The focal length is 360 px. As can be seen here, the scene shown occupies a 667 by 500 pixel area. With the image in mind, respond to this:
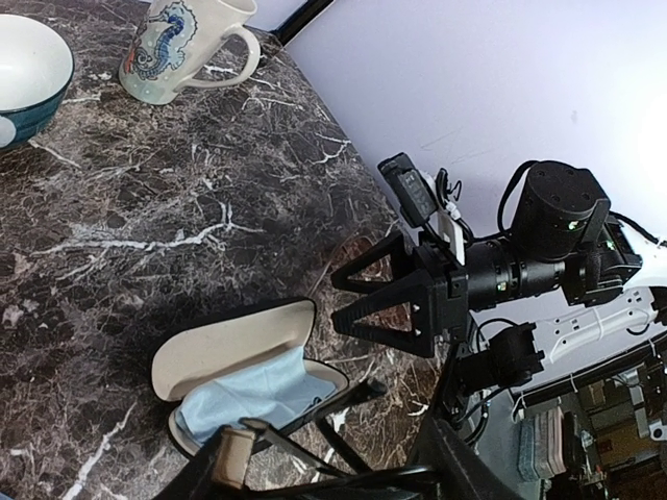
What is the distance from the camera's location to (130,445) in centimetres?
18.2

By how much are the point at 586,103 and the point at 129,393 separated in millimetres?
772

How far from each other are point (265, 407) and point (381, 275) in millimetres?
304

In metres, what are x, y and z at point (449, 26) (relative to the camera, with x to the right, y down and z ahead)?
(0.244, -0.439, 0.575)

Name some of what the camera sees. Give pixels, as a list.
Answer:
- sunglasses (334,404)

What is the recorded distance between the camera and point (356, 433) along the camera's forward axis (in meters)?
0.332

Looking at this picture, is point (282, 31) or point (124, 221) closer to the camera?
point (124, 221)

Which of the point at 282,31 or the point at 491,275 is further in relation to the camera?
the point at 282,31

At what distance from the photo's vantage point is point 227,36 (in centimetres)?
27.8

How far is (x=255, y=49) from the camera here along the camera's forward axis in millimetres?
282

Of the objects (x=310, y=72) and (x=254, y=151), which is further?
(x=310, y=72)

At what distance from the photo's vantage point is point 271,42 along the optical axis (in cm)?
63.2

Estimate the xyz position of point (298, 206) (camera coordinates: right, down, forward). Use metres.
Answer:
(-0.032, -0.055, 0.437)

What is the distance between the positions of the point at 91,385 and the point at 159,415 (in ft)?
0.167

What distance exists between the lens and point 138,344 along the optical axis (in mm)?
220

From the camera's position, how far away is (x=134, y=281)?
0.240 meters

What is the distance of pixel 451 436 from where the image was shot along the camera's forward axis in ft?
0.255

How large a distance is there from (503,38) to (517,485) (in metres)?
0.887
